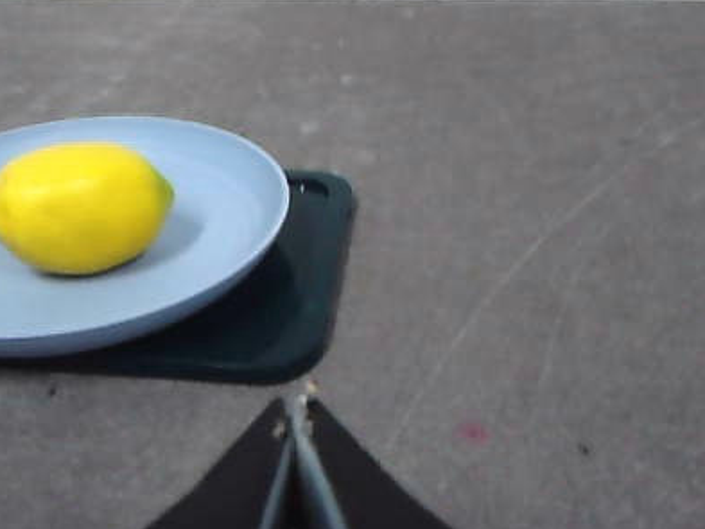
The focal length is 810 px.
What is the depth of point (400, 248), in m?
0.389
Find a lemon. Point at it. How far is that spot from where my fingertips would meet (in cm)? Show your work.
Where the fingertips would meet: pixel (300, 457), depth ~ 12.3 cm
Lemon: pixel (76, 205), depth ~ 33.1 cm
Ahead = object depth - fingertip depth = 33.1 - 12.3 = 20.8 cm
Right of the fingertips ~ -9.0 cm
Down from the fingertips ~ -5.3 cm
Distance = sqrt(ahead**2 + right**2 + down**2) = sqrt(20.8**2 + (-9.0)**2 + (-5.3)**2) = 23.3 cm
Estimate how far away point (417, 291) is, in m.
0.361
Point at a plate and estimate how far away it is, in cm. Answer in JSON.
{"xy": [226, 221], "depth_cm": 38.9}
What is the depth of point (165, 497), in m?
0.270
